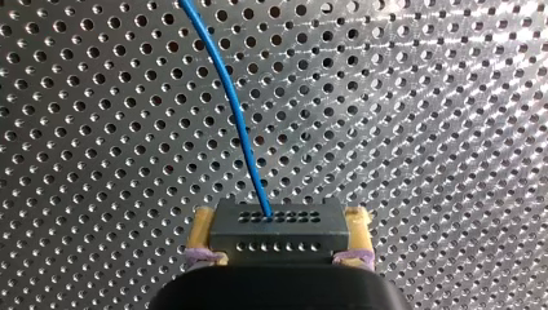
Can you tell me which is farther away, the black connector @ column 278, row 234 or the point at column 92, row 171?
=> It's the point at column 92, row 171.
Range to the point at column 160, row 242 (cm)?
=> I'd say 36.0 centimetres.
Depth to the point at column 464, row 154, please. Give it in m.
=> Roughly 0.349 metres.
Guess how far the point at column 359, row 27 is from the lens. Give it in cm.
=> Estimated at 30.5 centimetres.
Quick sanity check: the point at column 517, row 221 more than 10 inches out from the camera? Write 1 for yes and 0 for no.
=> 1
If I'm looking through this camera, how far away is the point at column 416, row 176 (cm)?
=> 35.3 centimetres.
